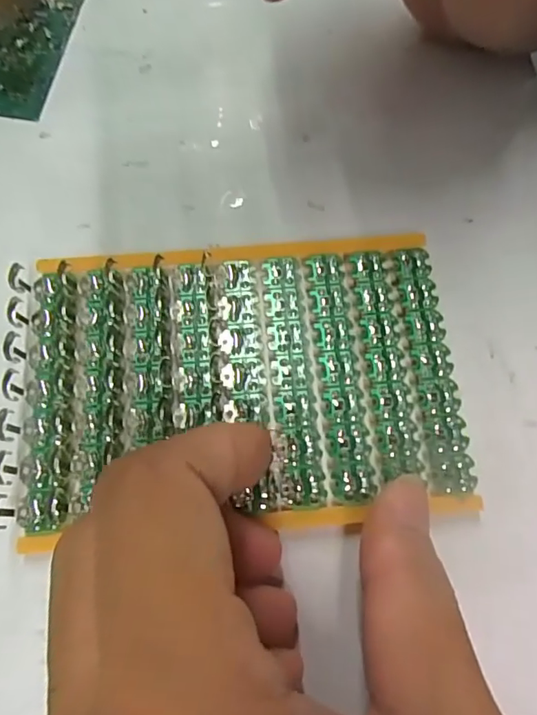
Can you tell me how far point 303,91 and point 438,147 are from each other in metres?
0.05

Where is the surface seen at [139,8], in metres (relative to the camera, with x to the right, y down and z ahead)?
(-0.051, -0.137, 0.201)

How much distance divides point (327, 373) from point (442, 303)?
0.04m

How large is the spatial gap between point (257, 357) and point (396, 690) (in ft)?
0.28

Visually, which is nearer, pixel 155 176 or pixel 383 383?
pixel 383 383

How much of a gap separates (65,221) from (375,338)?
0.11 m

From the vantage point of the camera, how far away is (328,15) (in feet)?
0.66

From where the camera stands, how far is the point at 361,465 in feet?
0.46

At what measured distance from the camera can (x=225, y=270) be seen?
0.520 feet

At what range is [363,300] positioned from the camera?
15.6 centimetres

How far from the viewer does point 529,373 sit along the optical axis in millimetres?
154

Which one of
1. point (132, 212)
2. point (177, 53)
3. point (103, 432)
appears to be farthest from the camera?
point (177, 53)

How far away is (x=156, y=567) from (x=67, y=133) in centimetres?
16.4

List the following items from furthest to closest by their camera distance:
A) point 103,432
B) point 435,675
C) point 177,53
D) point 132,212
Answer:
point 177,53 → point 132,212 → point 103,432 → point 435,675

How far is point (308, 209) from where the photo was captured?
172 millimetres

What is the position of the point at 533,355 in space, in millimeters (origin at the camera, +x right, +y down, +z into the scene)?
(81, -1, 155)

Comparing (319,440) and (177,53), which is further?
(177,53)

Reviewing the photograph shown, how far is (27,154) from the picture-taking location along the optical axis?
18.0cm

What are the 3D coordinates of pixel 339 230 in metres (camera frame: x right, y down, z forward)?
(0.023, -0.042, 0.169)

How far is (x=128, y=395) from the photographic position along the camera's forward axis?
145 mm

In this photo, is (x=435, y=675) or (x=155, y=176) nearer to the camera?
(x=435, y=675)

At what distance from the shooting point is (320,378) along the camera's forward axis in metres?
0.15

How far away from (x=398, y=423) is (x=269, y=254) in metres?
0.07
